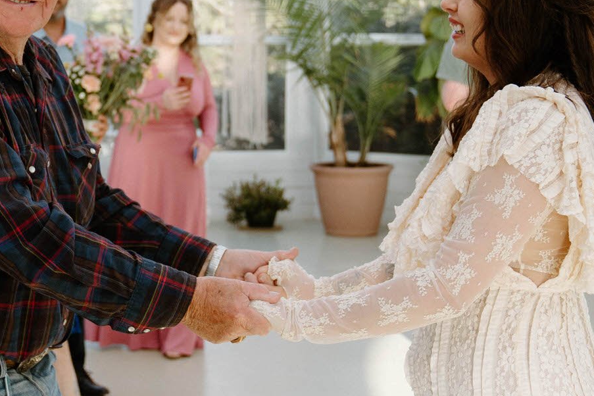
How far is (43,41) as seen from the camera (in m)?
2.40

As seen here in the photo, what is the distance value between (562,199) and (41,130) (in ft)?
2.65

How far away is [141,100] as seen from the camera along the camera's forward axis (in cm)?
538

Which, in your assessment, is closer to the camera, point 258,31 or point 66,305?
point 66,305

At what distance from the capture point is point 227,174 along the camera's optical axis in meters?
9.75

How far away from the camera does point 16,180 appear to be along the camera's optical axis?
1738mm

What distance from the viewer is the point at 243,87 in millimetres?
9647

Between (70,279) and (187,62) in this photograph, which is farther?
(187,62)

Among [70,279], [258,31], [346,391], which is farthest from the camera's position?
[258,31]

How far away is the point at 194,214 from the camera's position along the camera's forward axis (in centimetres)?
592

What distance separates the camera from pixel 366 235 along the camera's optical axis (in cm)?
912

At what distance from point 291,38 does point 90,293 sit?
7456mm

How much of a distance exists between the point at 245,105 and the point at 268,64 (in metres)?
0.38

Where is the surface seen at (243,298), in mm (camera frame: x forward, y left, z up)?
(1966, 86, -160)

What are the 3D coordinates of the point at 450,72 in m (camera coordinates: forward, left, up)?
(5.88, -0.73, 0.60)

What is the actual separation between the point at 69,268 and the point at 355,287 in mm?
742

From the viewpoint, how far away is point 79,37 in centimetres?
574

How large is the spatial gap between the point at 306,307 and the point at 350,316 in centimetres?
10

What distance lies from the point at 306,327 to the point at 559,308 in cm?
40

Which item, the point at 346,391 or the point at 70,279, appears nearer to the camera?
the point at 70,279

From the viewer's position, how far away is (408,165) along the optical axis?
9.67m

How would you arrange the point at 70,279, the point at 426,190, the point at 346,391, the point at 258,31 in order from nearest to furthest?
the point at 70,279 → the point at 426,190 → the point at 346,391 → the point at 258,31

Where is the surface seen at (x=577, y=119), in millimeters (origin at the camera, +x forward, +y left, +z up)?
(1908, -428, 121)
